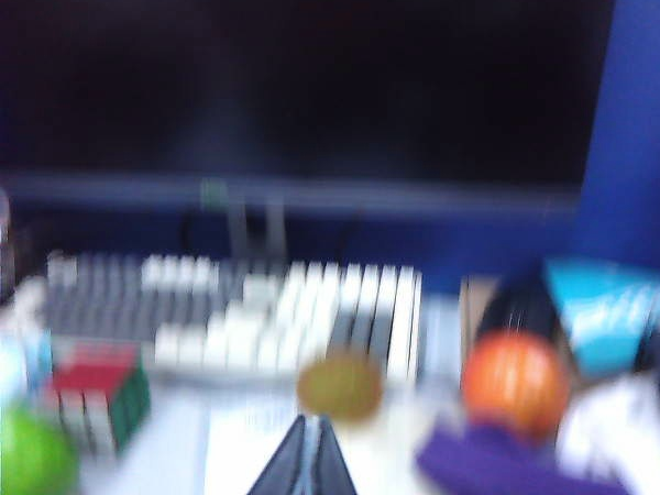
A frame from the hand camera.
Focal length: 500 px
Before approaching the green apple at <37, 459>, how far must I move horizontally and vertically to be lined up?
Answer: left 20.0 cm; down 21.2 cm
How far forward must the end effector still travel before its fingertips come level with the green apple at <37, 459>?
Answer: 13.0 cm
